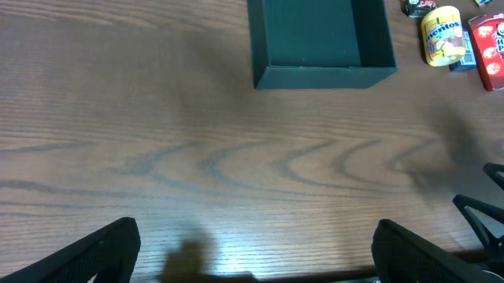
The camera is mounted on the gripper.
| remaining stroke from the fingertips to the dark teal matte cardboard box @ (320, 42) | 40 centimetres. |
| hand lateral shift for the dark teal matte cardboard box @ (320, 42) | Right: 12 centimetres. |
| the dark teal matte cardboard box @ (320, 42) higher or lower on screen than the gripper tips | Higher. |
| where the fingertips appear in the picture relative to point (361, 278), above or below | Above. |
